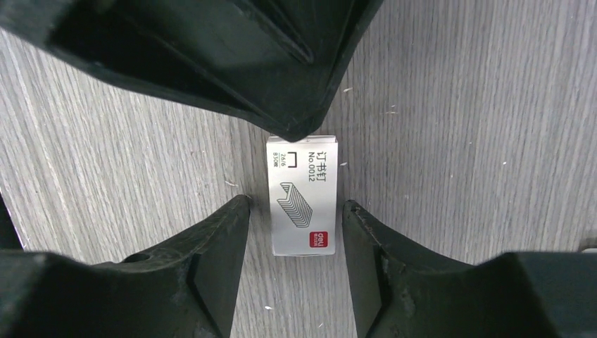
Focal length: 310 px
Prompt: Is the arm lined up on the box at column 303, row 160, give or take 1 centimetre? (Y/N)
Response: N

